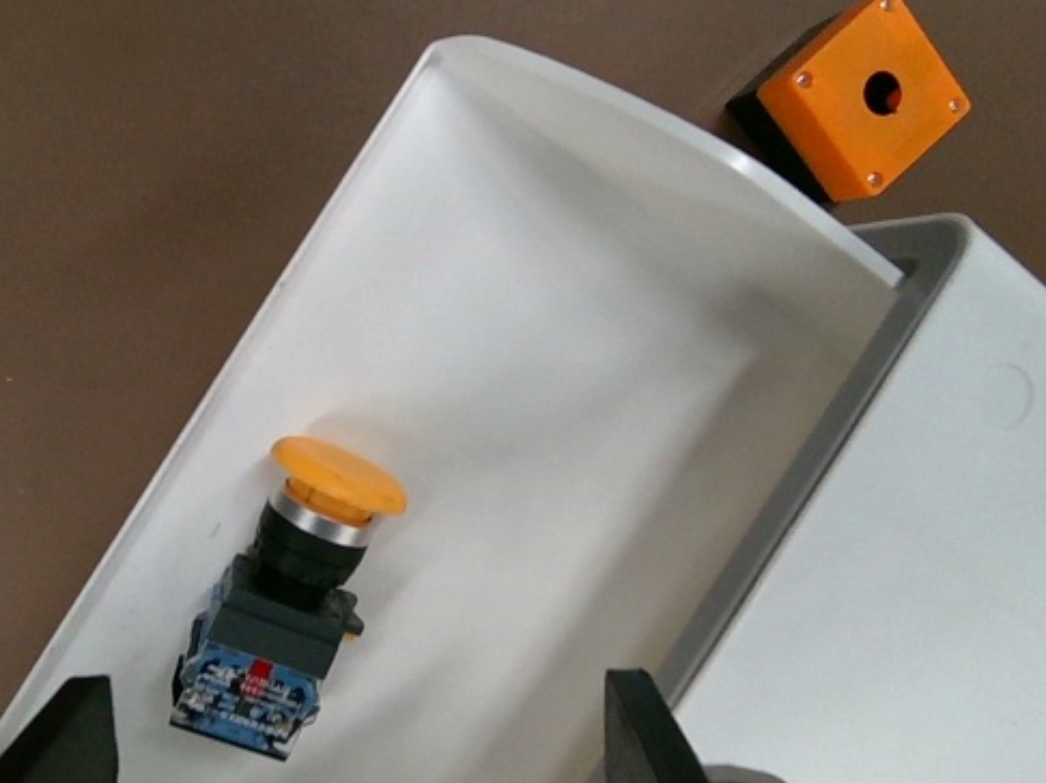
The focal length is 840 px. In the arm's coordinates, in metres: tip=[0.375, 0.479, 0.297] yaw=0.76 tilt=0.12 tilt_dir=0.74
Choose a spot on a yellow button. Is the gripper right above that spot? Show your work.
Yellow button: at (336, 482)
Where the gripper would land: (348, 587)
Error right in the image ~ -0.003 m
Error up in the image ~ 0.029 m
Image right, in the arm's axes = (cos(yaw), sin(yaw)) = (cos(0.76), sin(0.76)) = (0.725, 0.689)
Image up, in the arm's axes = (-sin(yaw), cos(yaw)) = (-0.689, 0.725)
Move = error right * image right + error up * image up = -0.003 * (0.725, 0.689) + 0.029 * (-0.689, 0.725) = (-0.022, 0.019) m
New position = tip + move = (0.375, 0.479) + (-0.022, 0.019) = (0.353, 0.498) m
Distance to move = sqrt((-0.022)**2 + 0.019**2) = 0.029 m
Lined up (within 0.02 m)? 0.029 >= 0.02, so no
